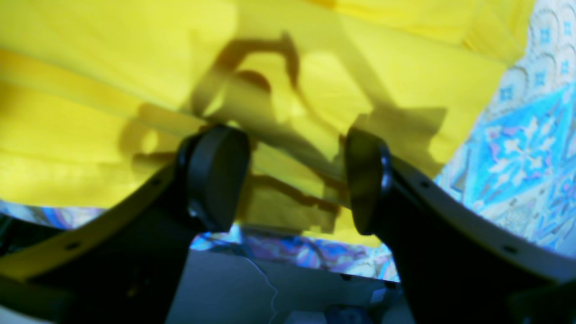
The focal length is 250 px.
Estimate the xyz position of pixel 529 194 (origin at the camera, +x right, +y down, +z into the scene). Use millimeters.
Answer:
(216, 28, 217)

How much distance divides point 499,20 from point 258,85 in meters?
0.13

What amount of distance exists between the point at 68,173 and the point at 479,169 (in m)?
0.26

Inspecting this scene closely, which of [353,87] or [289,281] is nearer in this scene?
[353,87]

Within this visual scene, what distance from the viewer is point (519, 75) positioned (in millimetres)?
152

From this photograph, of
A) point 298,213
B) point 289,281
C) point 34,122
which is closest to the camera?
point 34,122

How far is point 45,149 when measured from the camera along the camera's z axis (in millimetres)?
107

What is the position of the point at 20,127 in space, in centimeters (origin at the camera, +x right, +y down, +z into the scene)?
(-11.1, -1.5, 10.0)

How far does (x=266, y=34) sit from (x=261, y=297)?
1479mm

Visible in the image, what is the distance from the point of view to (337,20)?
10.1 centimetres

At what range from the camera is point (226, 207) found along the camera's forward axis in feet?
0.31

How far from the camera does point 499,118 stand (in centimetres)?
16.5

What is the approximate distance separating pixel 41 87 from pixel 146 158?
4.7 cm

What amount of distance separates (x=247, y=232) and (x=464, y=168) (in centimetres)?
16.3

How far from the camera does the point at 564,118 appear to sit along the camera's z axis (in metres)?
0.18

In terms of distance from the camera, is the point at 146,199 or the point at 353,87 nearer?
the point at 146,199

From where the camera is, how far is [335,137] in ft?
0.36

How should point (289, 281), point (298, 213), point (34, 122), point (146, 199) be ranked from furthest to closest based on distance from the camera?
point (289, 281)
point (298, 213)
point (34, 122)
point (146, 199)

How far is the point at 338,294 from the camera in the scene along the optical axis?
1495 mm

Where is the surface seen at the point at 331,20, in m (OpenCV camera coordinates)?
(0.018, -0.059, 0.101)

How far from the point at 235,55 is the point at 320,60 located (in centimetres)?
3.5

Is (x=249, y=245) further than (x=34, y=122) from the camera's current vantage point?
Yes

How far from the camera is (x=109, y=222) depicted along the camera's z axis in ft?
0.20
